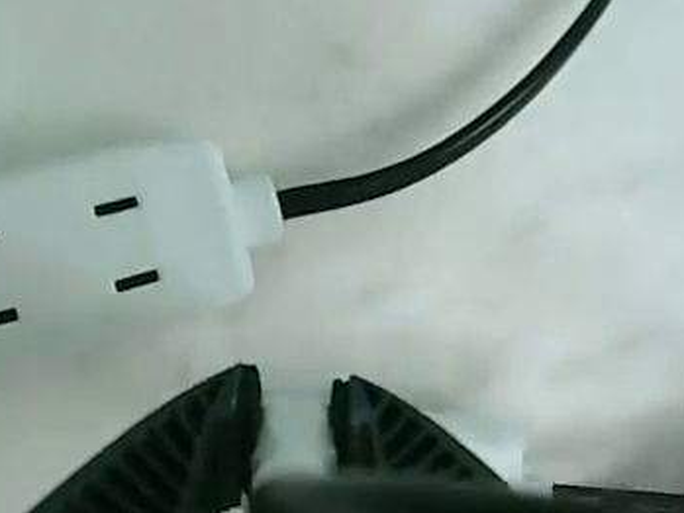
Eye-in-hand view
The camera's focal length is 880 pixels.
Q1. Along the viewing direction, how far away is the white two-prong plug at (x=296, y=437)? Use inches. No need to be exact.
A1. 5

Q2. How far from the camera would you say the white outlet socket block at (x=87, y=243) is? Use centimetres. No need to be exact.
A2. 13

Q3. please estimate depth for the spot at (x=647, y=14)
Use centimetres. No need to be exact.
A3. 17

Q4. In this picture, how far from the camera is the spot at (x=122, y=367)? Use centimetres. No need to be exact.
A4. 15

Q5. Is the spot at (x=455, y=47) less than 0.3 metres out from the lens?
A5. Yep.

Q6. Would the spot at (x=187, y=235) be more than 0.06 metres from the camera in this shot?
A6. Yep.

